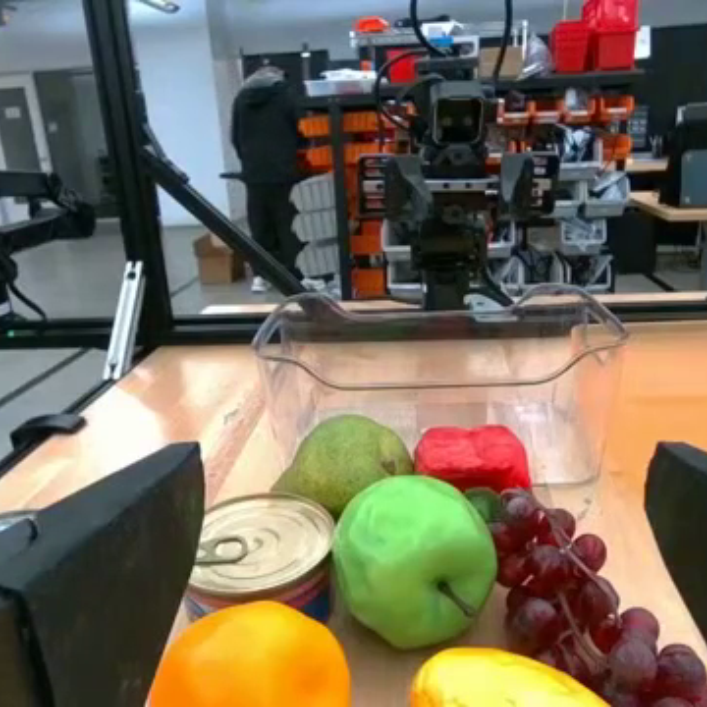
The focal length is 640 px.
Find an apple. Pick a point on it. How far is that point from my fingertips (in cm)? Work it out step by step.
Where the fingertips would meet: at (425, 465), depth ≈ 10.9 cm
Apple: at (411, 560), depth ≈ 27.5 cm
Forward = object depth − fingertip depth = 27.5 − 10.9 = 16.6 cm
Right of the fingertips ≈ 1.0 cm
Down from the fingertips ≈ 7.0 cm
Distance = √(forward² + right² + down²) = √(16.6² + 1.0² + 7.0²) = 18.0 cm
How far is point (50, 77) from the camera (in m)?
5.055
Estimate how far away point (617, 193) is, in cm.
216.3
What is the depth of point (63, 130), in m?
5.150
